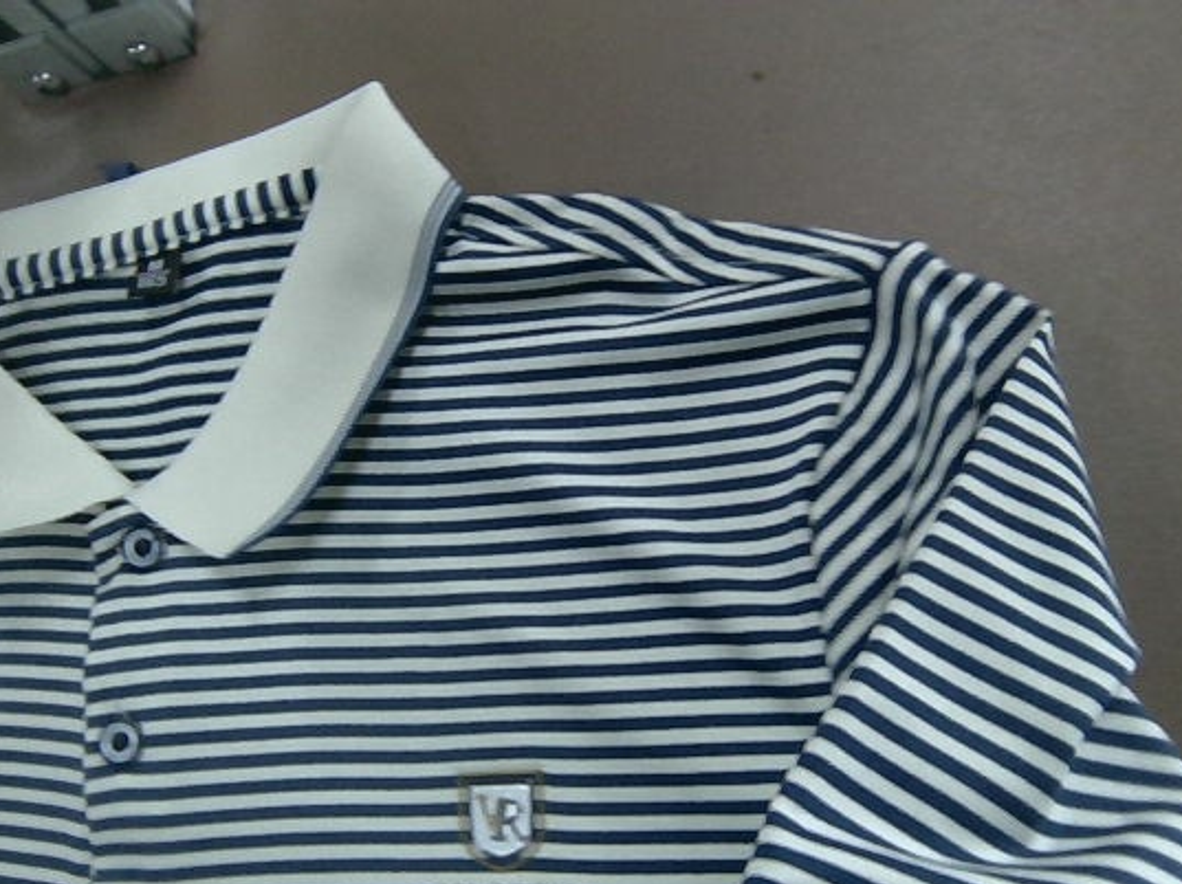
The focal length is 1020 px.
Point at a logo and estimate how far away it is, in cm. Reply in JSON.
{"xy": [500, 803], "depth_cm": 23.3}
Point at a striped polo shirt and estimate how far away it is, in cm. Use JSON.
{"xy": [491, 625], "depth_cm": 24.1}
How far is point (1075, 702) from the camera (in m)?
0.186
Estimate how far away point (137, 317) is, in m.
0.286
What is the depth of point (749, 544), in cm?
23.0
